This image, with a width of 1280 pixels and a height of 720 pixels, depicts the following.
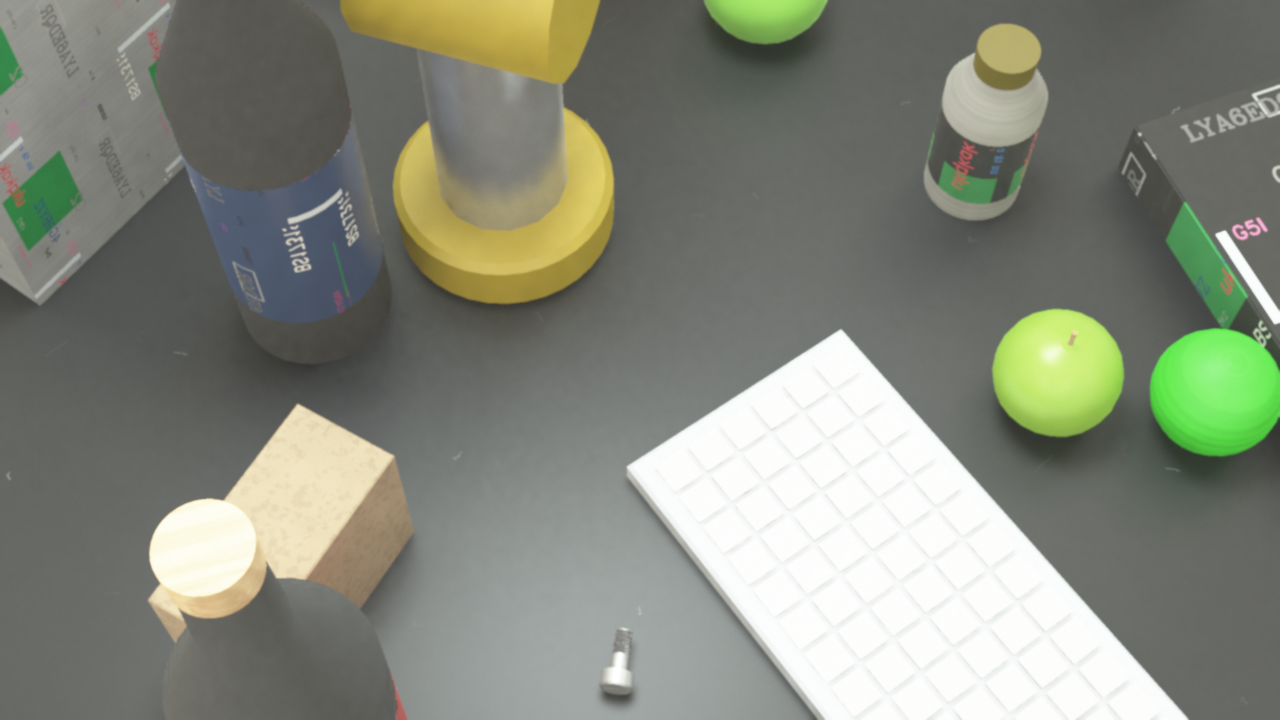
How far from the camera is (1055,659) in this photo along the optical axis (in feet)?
2.59

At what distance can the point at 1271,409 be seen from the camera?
0.82m

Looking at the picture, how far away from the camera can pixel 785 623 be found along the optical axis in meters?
0.80

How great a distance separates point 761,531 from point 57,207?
37.6 cm

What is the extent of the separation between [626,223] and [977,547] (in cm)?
25.0

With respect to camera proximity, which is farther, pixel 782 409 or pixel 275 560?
pixel 782 409

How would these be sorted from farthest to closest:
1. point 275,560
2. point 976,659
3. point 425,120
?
point 425,120
point 976,659
point 275,560

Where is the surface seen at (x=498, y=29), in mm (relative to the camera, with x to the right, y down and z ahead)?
(-58, -135, 725)

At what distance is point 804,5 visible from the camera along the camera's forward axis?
3.083 feet

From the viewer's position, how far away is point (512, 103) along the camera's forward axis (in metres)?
0.79

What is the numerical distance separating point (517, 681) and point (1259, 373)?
0.37 metres

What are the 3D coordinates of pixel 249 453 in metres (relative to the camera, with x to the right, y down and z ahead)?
(-0.189, 0.045, 0.857)

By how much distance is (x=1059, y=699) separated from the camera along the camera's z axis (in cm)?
78.1

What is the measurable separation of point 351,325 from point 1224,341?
41.4cm

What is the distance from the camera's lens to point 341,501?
0.76m

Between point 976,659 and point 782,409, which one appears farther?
point 782,409

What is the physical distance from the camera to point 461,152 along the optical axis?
0.83 m

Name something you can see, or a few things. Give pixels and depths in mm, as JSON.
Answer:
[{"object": "ball", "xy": [1216, 392], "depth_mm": 813}, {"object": "bolt", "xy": [618, 670], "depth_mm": 788}]
